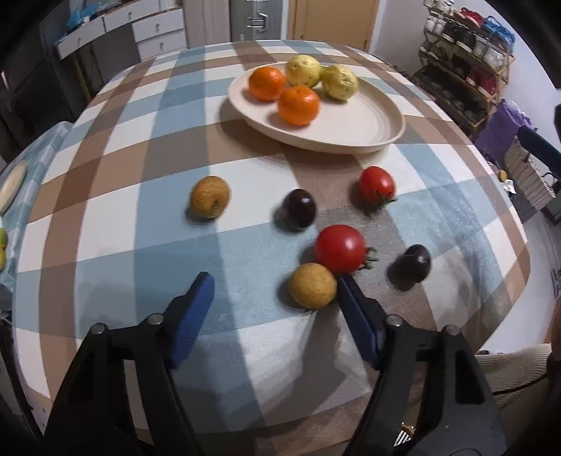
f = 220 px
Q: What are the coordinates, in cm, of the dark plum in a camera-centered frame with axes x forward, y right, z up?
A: 13.2, 1.5, 0.7
